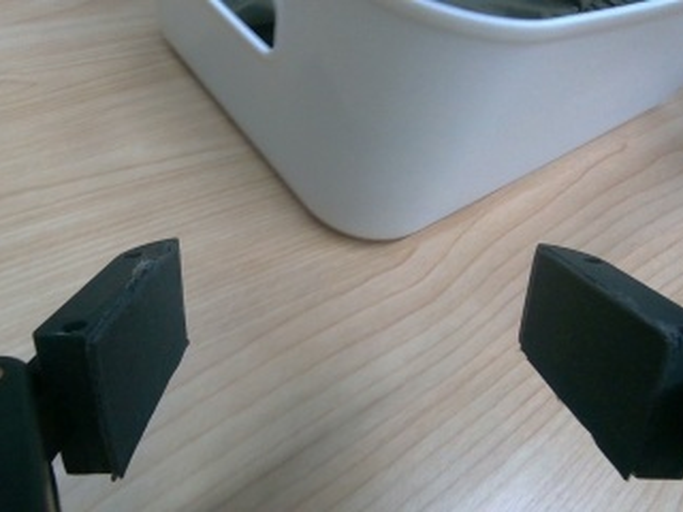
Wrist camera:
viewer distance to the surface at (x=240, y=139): 19.9cm
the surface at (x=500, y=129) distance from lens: 14.4cm
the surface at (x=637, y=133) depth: 26.8cm
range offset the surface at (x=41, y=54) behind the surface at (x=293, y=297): 4.6cm
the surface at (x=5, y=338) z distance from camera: 13.2cm
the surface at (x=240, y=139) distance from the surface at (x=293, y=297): 8.0cm
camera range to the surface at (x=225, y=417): 13.3cm
